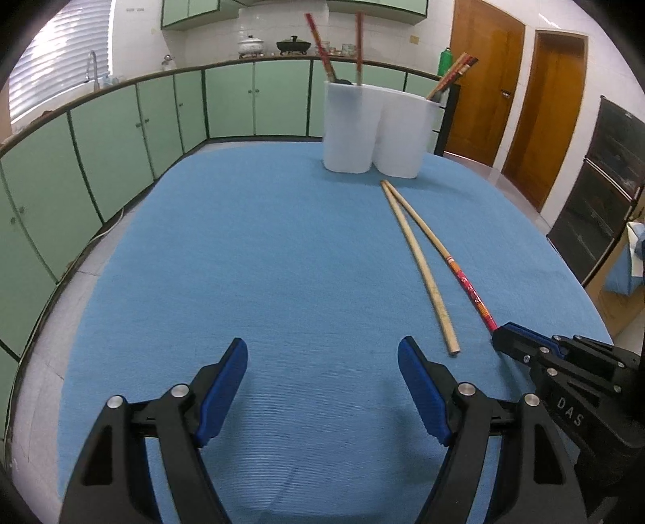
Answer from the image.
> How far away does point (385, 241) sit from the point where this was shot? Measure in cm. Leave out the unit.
22
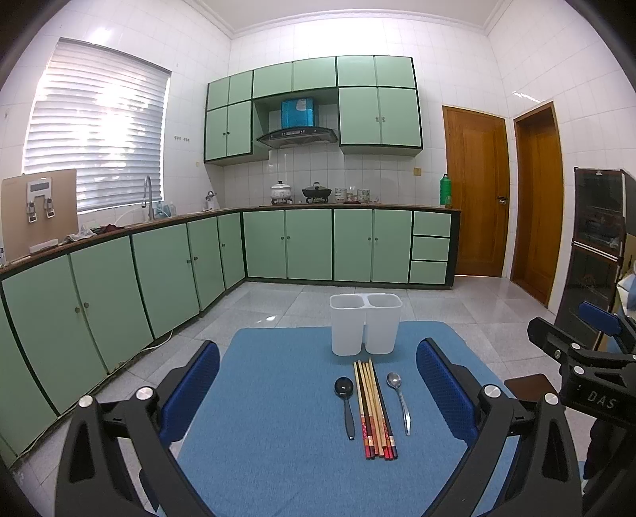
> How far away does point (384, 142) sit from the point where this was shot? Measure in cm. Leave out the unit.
194
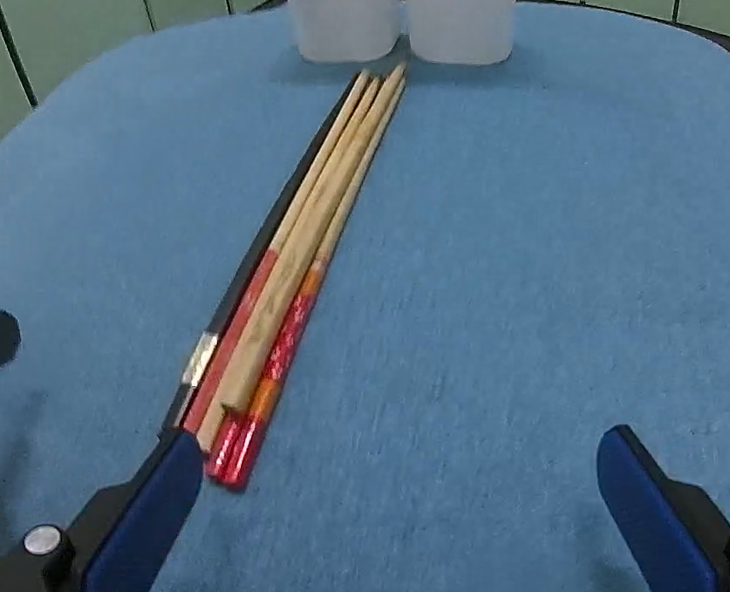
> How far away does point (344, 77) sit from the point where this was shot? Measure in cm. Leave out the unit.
30
